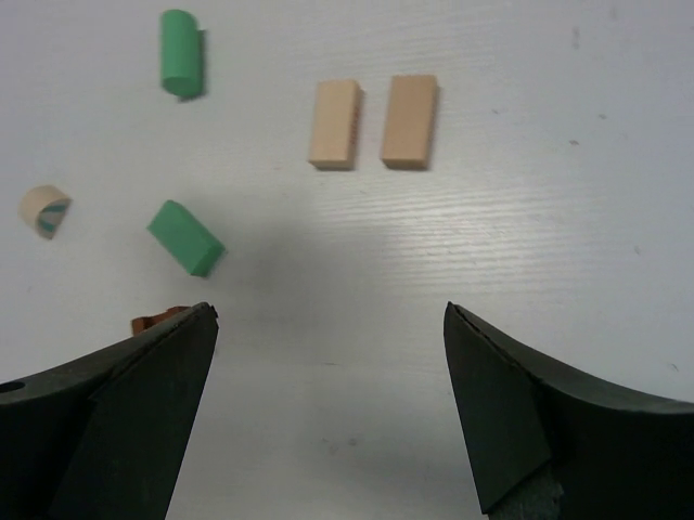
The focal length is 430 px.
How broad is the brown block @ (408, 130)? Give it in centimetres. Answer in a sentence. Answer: The real width of the brown block @ (408, 130) is roughly 3.1 cm.
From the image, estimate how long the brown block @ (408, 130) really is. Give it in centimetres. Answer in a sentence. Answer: The estimate for the length of the brown block @ (408, 130) is 6.1 cm.
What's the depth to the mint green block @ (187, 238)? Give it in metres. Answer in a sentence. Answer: The camera is separated from the mint green block @ (187, 238) by 0.321 m.
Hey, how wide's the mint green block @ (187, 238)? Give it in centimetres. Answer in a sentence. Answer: Measured across, the mint green block @ (187, 238) comes to 3.2 cm.
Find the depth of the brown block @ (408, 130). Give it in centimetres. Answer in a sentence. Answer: The brown block @ (408, 130) is at a depth of 27.6 cm.
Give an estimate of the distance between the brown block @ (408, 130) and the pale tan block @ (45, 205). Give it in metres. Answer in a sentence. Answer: The Euclidean distance from the brown block @ (408, 130) to the pale tan block @ (45, 205) measures 0.319 m.
